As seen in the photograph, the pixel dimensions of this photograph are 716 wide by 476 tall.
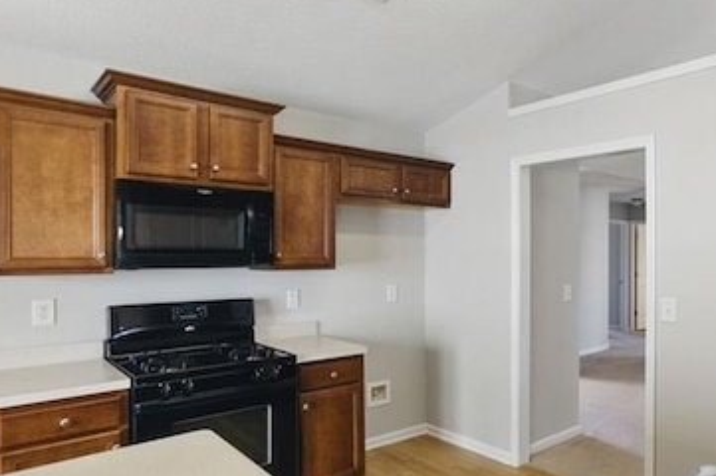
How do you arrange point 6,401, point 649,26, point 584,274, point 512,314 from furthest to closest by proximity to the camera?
point 584,274 → point 512,314 → point 649,26 → point 6,401

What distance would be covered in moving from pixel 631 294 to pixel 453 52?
281 inches

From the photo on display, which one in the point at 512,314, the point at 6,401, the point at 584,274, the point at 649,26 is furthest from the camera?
the point at 584,274

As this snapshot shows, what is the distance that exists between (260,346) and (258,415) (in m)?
0.53

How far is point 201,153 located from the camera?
2874 millimetres

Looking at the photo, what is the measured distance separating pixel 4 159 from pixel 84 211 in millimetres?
345

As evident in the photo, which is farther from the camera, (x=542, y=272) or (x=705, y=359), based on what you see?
(x=542, y=272)

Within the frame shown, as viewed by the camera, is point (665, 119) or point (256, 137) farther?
point (256, 137)

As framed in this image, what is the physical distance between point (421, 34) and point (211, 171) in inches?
52.5

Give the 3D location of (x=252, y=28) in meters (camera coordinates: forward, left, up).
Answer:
(2.80, 0.48, 1.04)

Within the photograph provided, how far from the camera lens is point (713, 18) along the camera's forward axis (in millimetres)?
2644

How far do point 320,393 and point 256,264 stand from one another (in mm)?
815

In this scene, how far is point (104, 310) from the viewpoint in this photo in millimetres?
3043

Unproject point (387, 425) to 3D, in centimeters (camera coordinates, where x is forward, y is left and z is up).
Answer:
(394, -25, -141)

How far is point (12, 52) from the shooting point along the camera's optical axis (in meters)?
2.89

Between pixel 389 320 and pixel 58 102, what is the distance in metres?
2.39

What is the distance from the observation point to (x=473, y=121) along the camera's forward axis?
3754mm

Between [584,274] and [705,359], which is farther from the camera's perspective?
[584,274]

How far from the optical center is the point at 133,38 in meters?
2.84

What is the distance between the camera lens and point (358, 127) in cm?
390

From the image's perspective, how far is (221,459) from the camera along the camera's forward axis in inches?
53.1

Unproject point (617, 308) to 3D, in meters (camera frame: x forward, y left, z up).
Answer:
(8.53, -4.59, -1.24)

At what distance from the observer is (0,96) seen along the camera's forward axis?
8.40 ft
